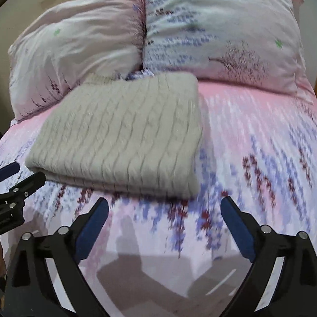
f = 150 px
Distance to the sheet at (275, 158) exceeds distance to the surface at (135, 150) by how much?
2.0 cm.
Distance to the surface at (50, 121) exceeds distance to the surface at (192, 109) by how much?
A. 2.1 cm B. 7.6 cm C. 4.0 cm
C
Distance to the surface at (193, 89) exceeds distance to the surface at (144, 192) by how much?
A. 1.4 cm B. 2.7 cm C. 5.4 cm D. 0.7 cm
B
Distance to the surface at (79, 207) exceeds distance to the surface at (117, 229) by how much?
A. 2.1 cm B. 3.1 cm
A
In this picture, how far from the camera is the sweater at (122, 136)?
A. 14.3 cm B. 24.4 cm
A
